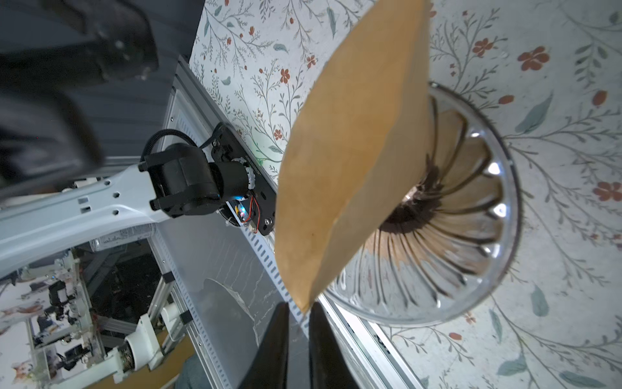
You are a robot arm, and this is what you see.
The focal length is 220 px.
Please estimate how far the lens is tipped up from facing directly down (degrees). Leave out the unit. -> 35
